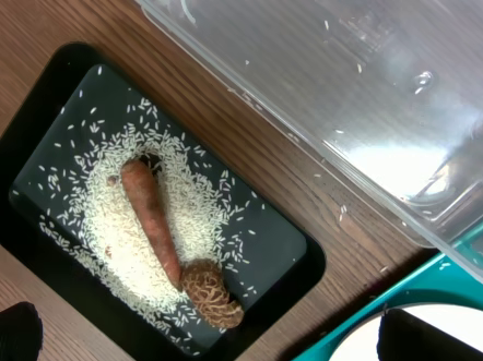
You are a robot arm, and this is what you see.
[request] Please report the distance between the fingertips and the carrot stick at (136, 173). [m] Leave out the unit.
[reply] 0.217
[request] how far in front of the tool tip is the black tray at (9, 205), along the approach
[m] Leave out the unit.
[reply] 0.236
[request] Determine the left-right offset of the black tray from the fingertips. [m] Leave out the unit. Positive means left.
[reply] 0.197
